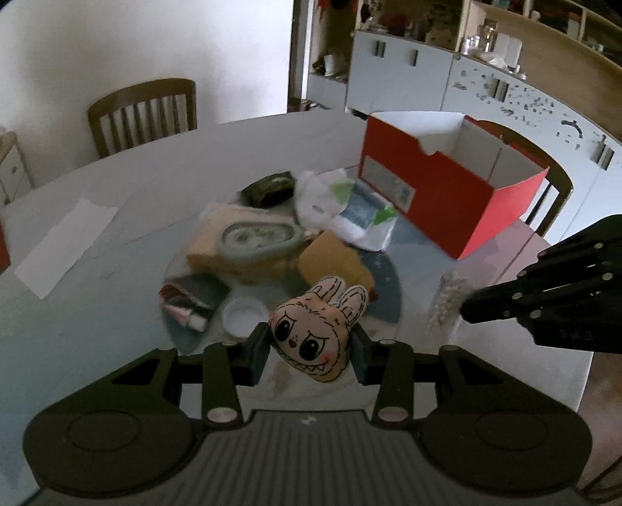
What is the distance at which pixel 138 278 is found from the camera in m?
0.28

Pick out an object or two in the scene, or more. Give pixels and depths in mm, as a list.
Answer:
- open red box (447, 187): 305 mm
- white paper sheet (66, 245): 295 mm
- white round lid (243, 315): 249 mm
- grey oval case (259, 238): 275 mm

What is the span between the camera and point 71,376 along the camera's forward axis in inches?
7.40

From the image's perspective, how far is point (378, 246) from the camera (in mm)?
321

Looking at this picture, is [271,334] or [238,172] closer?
[271,334]

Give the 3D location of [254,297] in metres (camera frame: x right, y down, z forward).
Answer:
(-0.052, 0.035, 0.274)

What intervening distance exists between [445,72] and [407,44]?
1.310ft

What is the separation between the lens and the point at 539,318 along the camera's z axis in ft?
0.38

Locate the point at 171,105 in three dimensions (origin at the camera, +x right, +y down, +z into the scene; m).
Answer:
(-0.558, -0.626, 0.965)

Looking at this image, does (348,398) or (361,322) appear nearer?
(348,398)

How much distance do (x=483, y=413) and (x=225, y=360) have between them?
3.12 inches

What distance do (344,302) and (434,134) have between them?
18.17 inches

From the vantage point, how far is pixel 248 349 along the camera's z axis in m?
0.11

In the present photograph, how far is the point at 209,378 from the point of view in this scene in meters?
0.08

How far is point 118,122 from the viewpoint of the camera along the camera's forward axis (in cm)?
89.3

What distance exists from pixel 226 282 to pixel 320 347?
172mm

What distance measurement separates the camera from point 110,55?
2.273 feet
